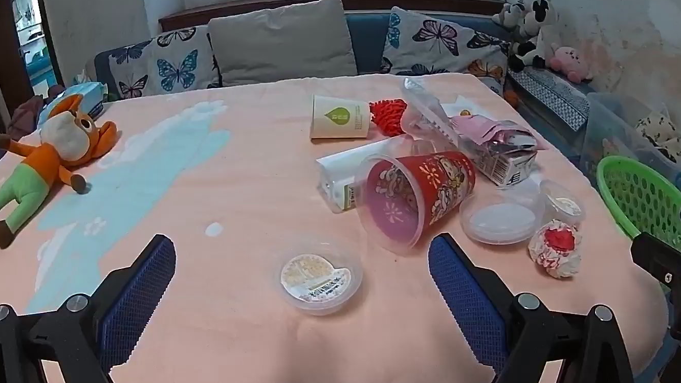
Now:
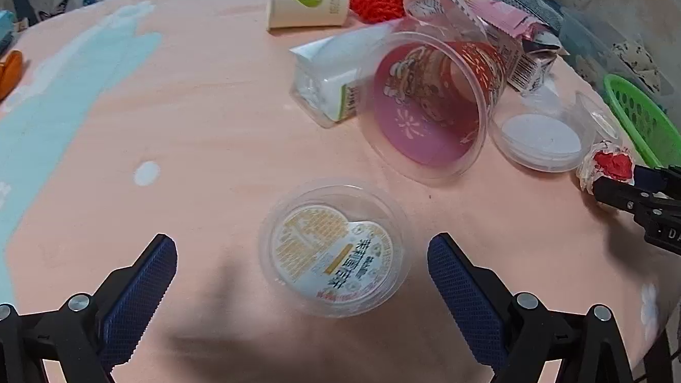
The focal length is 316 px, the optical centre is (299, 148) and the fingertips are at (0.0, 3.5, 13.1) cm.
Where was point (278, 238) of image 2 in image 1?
[286, 268]
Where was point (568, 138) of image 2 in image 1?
[525, 219]
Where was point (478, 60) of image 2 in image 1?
[435, 169]
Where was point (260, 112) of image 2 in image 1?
[294, 199]
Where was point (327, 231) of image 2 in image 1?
[317, 271]
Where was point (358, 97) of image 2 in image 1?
[356, 194]
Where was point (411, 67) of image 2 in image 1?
[398, 173]
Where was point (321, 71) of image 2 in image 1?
[333, 175]
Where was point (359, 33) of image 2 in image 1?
[367, 147]
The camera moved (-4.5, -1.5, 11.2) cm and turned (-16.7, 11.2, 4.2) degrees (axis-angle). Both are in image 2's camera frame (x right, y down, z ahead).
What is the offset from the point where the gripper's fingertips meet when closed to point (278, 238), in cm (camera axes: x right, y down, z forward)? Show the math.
In image 1: (286, 268)
Lens distortion: too large to triangulate
Depth by eye ≈ 14.0 cm
Right of the camera = (x − centre x) × depth / focal length = (278 − 299) × 14.0 / 316 = -0.9 cm
Down from the camera = (y − centre y) × depth / focal length = (238 − 148) × 14.0 / 316 = 4.0 cm
Offset = (right, down, depth) − fingertips = (-0.9, 4.0, 14.0) − (0.0, 3.5, 13.1) = (-0.9, 0.5, 0.9) cm
Between the fingers? maybe
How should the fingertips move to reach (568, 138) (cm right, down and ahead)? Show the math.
In image 1: (525, 219)
Lens distortion: too large to triangulate
Depth by eye ≈ 20.0 cm
Right of the camera ≈ 23.5 cm
Down from the camera ≈ -0.9 cm
Offset = (right, down, depth) − fingertips = (23.5, -0.9, 20.0) − (0.0, 3.5, 13.1) = (23.5, -4.4, 6.9) cm
Between the fingers? no
